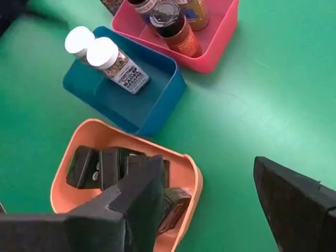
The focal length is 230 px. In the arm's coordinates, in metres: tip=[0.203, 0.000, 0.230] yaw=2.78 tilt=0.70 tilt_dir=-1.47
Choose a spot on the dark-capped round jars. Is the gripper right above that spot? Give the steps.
Dark-capped round jars: at (167, 13)
Going straight down, the gripper lands at: (254, 179)
Error right in the image ≈ -0.088 m
Error up in the image ≈ 0.212 m
Image right, in the arm's axes = (cos(yaw), sin(yaw)) = (cos(2.78), sin(2.78)) = (-0.935, 0.354)
Image up, in the arm's axes = (-sin(yaw), cos(yaw)) = (-0.354, -0.935)
Move = error right · image right + error up · image up = -0.088 · (-0.935, 0.354) + 0.212 · (-0.354, -0.935) = (0.007, -0.229) m
New position = tip + move = (0.203, 0.000) + (0.007, -0.229) = (0.210, -0.229) m
Length of the move = √(0.007² + (-0.229)²) = 0.229 m
Lined up (within 0.02 m)? 0.229 ≥ 0.02, so no
